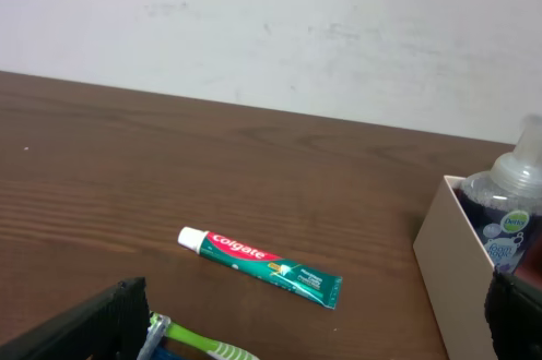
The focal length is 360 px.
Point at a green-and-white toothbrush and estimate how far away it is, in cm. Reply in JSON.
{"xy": [204, 345], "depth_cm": 23.5}
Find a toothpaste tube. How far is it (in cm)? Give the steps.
Position in the image: (275, 270)
Edge pixels: (178, 237), (338, 294)
Size in pixels = sqrt((338 - 178)^2 + (294 - 237)^2) = 170 px
Physical size: about 14.5 cm
Distance = focal length * physical size / size in pixels = 360 * 14.5 / 170 = 30.7 cm
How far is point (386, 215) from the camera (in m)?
0.412
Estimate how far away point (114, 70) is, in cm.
56.5
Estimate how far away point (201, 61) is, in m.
0.564
